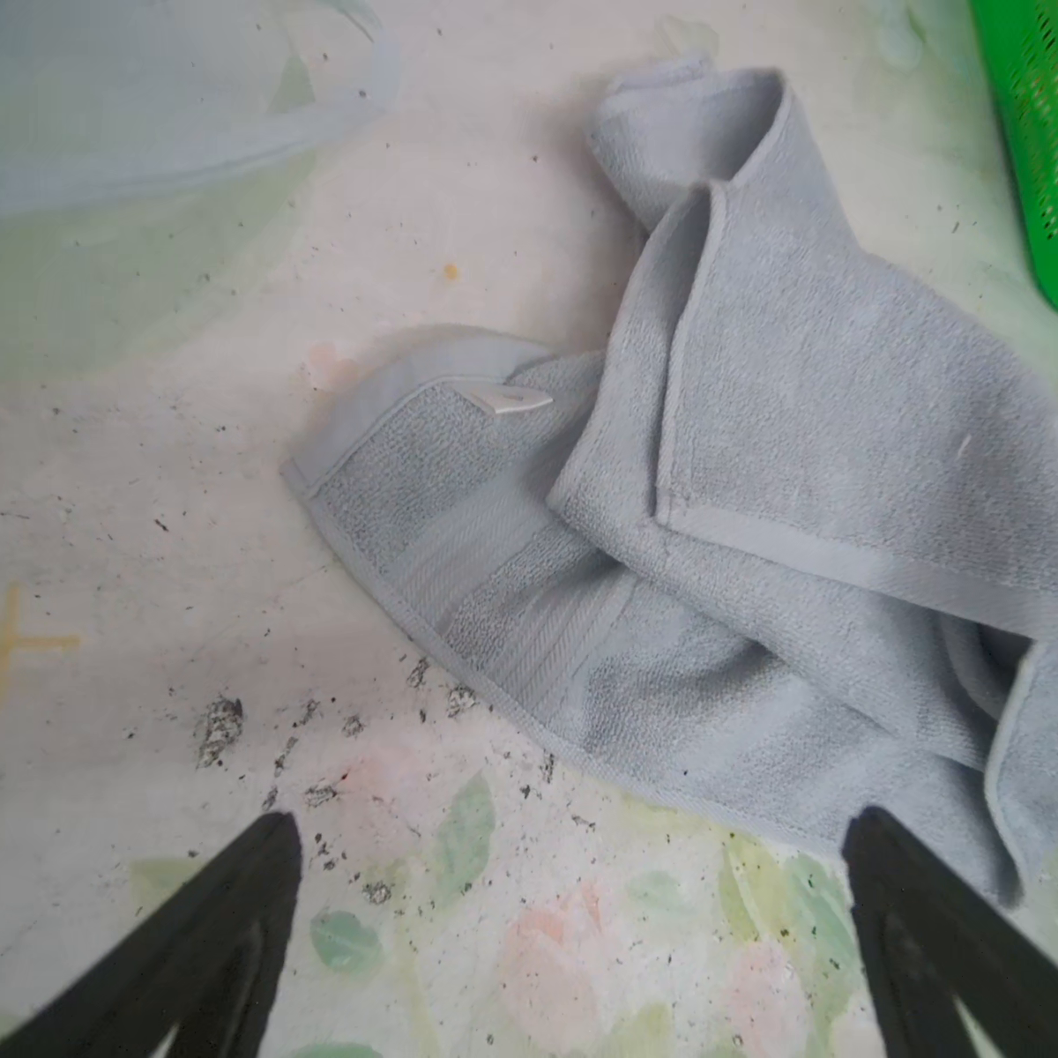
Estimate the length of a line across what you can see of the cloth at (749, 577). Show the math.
Actual span ≈ 20.9 cm
Endpoints: (556, 750), (1006, 349)
Apparent span = sqrt((1006 - 556)^2 + (750 - 349)^2) = 603 px
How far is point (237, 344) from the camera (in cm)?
20.2
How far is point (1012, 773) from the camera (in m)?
0.228
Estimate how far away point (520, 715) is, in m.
0.203
